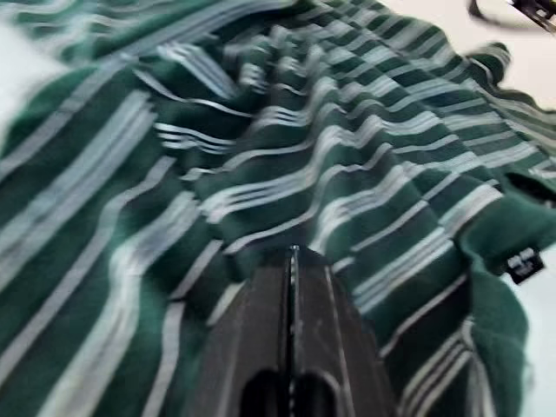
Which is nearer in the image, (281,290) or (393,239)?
(281,290)

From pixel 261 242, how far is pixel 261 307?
4.2 centimetres

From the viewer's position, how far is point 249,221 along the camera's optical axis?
0.107 metres

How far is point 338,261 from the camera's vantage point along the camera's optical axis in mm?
101

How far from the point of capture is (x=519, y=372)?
0.105m

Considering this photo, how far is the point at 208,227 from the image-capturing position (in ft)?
0.334

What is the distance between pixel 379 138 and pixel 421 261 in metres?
0.071

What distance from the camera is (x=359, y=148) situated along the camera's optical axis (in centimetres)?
13.8

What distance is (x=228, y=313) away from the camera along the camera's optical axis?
0.062 meters

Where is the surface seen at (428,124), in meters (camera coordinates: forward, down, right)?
(0.171, -0.065, 0.094)

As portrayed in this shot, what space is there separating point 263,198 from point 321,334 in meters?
0.069

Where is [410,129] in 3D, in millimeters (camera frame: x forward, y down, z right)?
(165, -61, 80)

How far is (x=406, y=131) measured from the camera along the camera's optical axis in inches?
6.43

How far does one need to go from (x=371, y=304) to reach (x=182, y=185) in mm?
88

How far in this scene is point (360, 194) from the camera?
0.388ft

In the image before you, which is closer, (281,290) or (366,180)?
(281,290)

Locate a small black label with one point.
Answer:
[521, 261]
